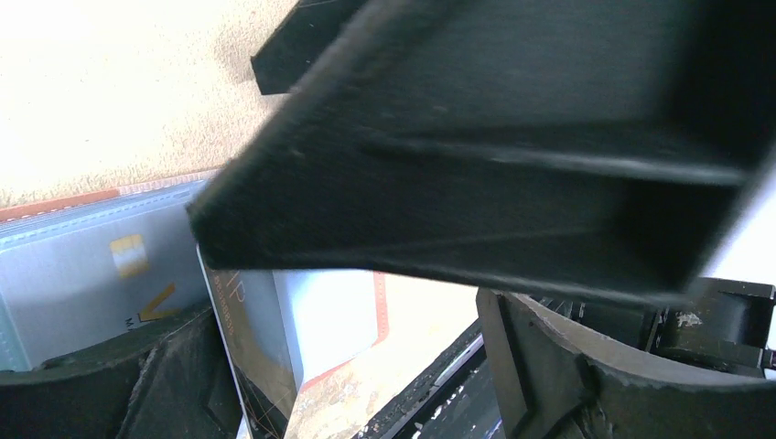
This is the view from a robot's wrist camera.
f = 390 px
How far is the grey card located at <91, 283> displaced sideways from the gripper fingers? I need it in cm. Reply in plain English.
Laterally, the grey card located at <91, 283> lies away from the gripper tips by 7.1 centimetres to the left.
